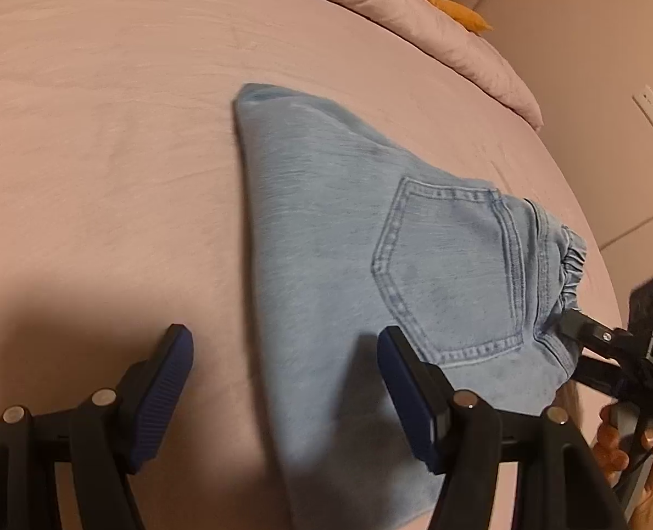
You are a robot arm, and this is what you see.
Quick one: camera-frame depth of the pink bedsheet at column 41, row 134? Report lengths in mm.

roughly 101 mm

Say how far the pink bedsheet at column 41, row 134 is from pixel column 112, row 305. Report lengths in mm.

roughly 89 mm

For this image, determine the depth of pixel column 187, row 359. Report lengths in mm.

roughly 97 mm

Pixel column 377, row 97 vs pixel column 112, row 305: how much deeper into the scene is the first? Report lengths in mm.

roughly 171 mm

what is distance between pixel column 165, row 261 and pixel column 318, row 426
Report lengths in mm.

roughly 80 mm

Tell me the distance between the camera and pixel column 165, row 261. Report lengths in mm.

roughly 115 mm

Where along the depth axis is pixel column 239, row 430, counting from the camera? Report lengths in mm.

roughly 103 mm

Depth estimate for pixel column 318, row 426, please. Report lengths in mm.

roughly 102 mm

